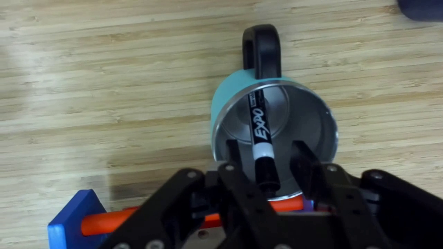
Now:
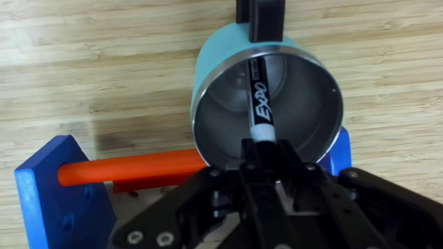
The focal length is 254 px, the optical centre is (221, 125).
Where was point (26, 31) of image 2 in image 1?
[60, 102]
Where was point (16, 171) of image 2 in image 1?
[49, 225]
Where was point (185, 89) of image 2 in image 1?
[191, 147]
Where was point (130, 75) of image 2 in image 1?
[144, 136]
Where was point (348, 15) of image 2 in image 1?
[326, 88]
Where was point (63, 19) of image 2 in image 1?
[92, 93]
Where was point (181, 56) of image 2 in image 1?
[187, 121]
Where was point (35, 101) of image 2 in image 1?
[61, 158]
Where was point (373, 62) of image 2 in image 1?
[350, 124]
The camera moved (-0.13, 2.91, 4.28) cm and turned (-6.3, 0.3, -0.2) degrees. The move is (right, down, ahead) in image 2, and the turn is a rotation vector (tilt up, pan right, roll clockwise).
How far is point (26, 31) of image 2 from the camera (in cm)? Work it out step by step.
In image 1: (60, 102)
Lens distortion: small
Without the rotation = (60, 102) rotated by (6.3, -0.3, 0.2) degrees = (56, 73)
Disparity in y = 73 - 31 = 42 px
Pixels from centre = 73 - 125 = -52 px
Depth = (focal length * move down - pixels from centre * move ahead) / disparity = (254 * 2.91 - (-52) * 4.28) / 42 = (739.14 - (-222.56)) / 42 = 961.7 / 42 = 22.9 cm
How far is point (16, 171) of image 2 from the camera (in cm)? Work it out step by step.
In image 1: (49, 225)
Lens distortion: small
Without the rotation = (49, 225) rotated by (6.3, -0.3, 0.2) degrees = (53, 194)
Disparity in x = 53 - 16 = 37 px
Pixels from centre = 53 - 221 = -168 px
Depth = (focal length * move right - pixels from centre * move ahead) / disparity = (254 * (-0.13) - (-168) * 4.28) / 37 = (-33.02 - (-719.04)) / 37 = 686.02 / 37 = 18.5 cm
